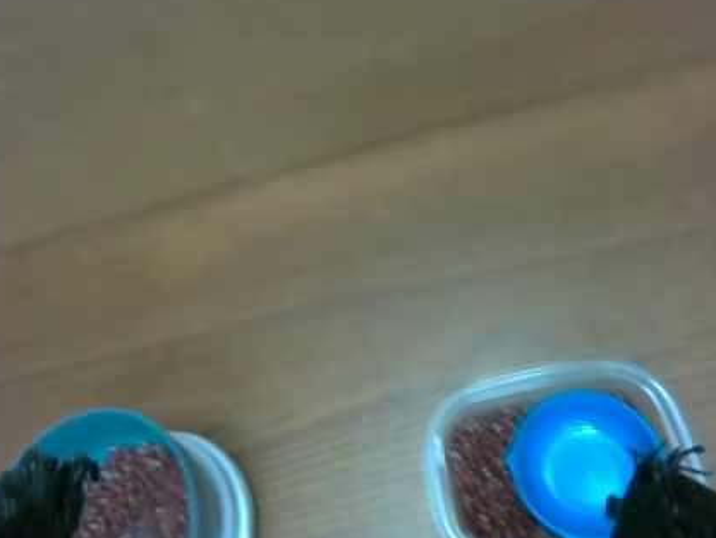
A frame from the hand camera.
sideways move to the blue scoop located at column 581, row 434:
15.1 centimeters to the right
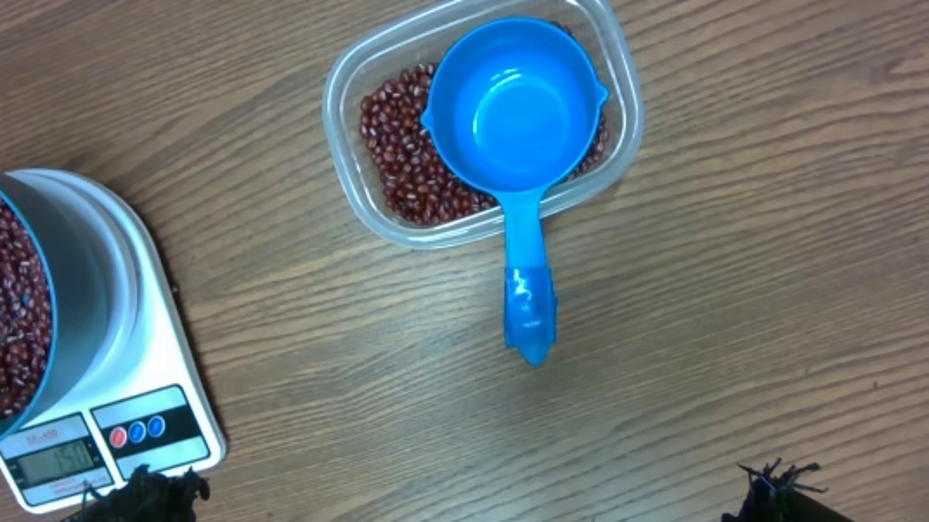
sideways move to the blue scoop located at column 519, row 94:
2.6 centimeters to the right
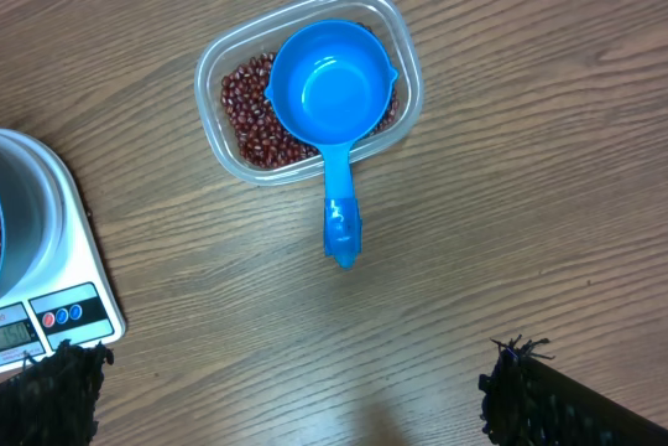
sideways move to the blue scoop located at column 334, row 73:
2.6 centimeters to the right
